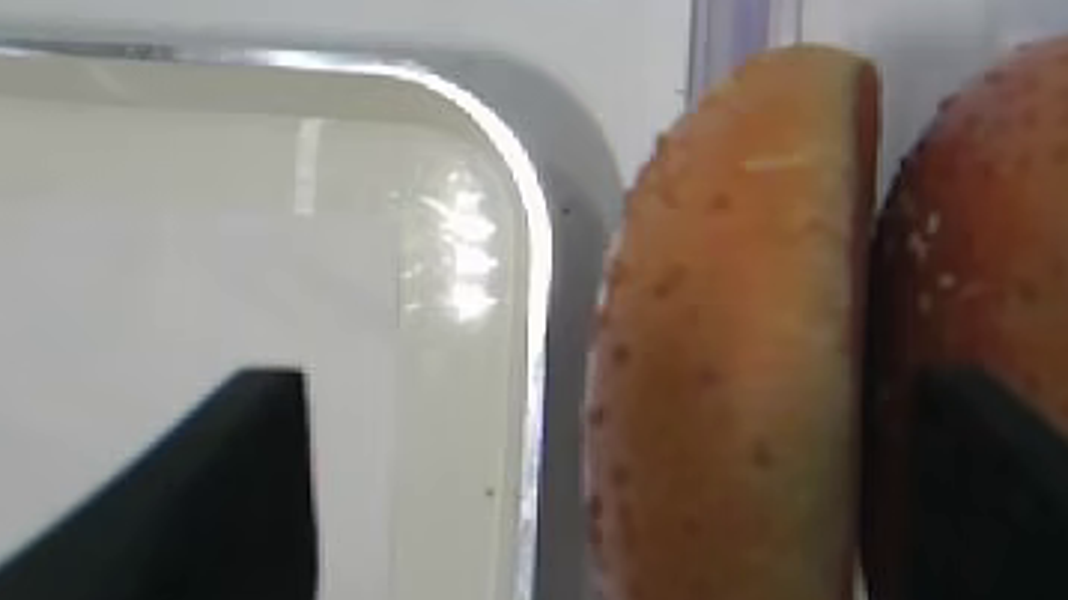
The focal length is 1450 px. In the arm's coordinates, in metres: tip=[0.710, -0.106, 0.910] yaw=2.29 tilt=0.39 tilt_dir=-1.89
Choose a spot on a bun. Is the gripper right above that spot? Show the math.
Bun: pixel (726, 356)
Where the gripper would land: (637, 422)
Offset right in the picture ≈ 0.009 m
Offset up in the picture ≈ 0.007 m
Picture right, in the arm's axes = (cos(yaw), sin(yaw)) = (cos(2.29), sin(2.29)) = (-0.659, 0.752)
Picture up, in the arm's axes = (-sin(yaw), cos(yaw)) = (-0.752, -0.659)
Move = offset right × picture right + offset up × picture up = 0.009 × (-0.659, 0.752) + 0.007 × (-0.752, -0.659) = (-0.011, 0.002) m
Goal = tip + move = (0.710, -0.106) + (-0.011, 0.002) = (0.699, -0.104) m
Length of the move = √((-0.011)² + 0.002²) = 0.011 m
Lined up (within 0.02 m)? 0.011 < 0.02, so yes
